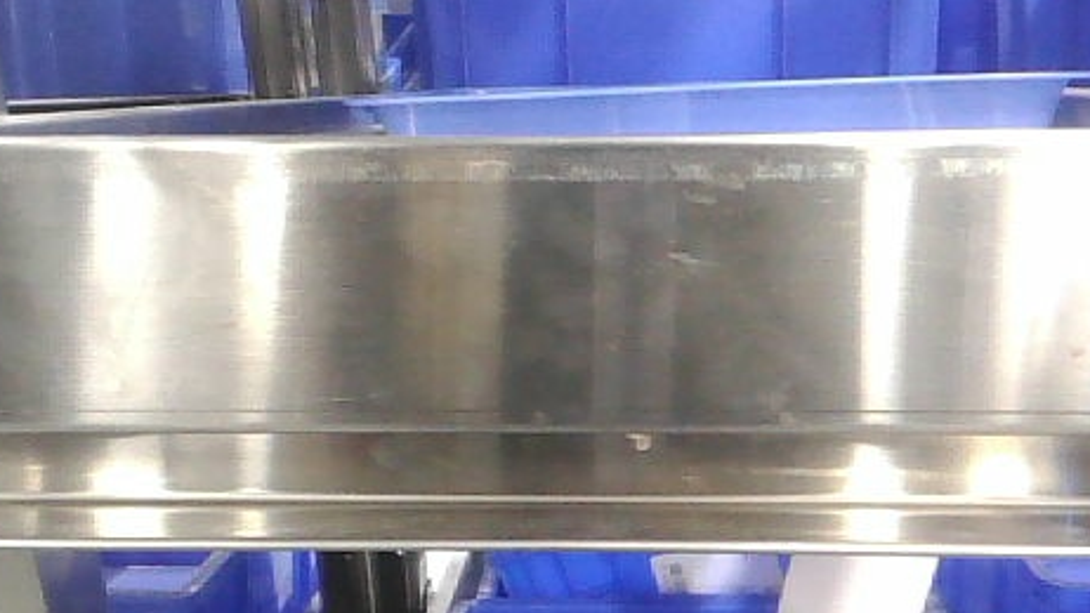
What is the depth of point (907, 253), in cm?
26.0
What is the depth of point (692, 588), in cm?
92.9
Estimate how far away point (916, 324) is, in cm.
26.4
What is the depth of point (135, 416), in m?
0.28
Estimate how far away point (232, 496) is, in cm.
31.4
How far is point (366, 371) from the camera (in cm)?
27.3
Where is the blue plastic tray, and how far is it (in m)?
(994, 100), 0.495 m
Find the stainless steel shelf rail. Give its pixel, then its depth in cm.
(1003, 343), 26.5 cm
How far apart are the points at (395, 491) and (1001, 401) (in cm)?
15.7
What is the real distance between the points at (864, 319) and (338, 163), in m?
0.12
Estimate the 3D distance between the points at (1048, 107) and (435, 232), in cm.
34.1
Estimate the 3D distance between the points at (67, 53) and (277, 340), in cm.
64.4
